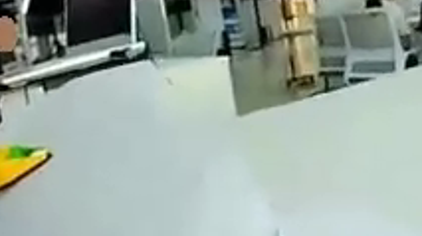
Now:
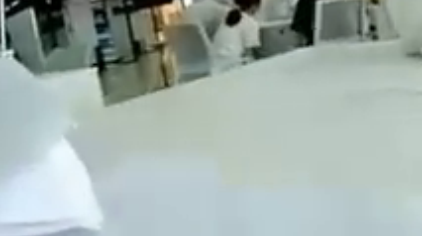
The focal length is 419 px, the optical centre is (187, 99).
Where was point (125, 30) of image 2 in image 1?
[253, 16]
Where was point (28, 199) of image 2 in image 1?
out of view
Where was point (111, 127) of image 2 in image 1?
[262, 149]
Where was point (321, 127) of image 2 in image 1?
out of view
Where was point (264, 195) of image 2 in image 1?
out of view
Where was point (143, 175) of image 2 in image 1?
out of view
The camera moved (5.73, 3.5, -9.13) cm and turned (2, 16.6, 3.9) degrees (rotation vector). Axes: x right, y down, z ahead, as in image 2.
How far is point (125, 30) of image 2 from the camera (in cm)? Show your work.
Match in image 1: (253, 16)
Lens distortion: small
With the camera's turn undone = (253, 16) rotated by (-2, -16.6, -3.9) degrees = (126, 31)
Disparity in x = 126 - 125 = 1 px, too small to triangulate
Estimated depth ≈ 498.6 cm
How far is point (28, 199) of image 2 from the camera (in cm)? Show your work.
Match in image 1: out of view, so can't triangulate
Estimated depth ≈ 22.2 cm
